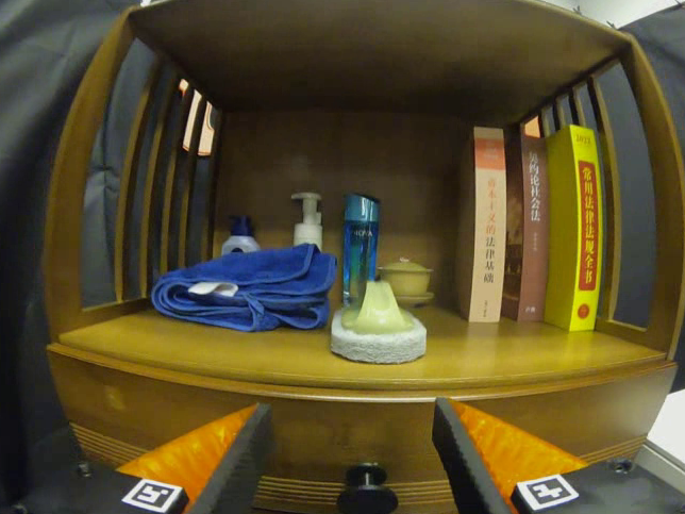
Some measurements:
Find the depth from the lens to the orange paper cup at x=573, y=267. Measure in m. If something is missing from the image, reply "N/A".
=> N/A
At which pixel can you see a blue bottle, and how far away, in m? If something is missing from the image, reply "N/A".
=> x=361, y=245, 0.532 m
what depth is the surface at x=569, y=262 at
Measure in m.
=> 0.349 m
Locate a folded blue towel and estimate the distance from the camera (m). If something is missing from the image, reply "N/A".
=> x=248, y=287, 0.352 m
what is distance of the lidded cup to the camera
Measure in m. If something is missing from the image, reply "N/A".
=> 0.498 m
